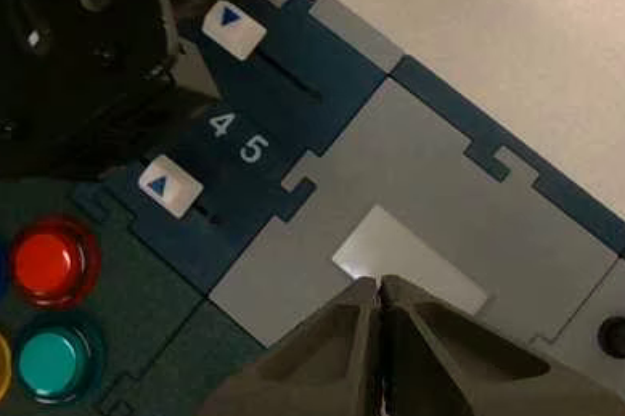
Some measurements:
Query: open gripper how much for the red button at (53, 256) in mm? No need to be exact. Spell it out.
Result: twenty-eight millimetres
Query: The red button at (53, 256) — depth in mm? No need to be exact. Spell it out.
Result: two hundred thirty-two millimetres
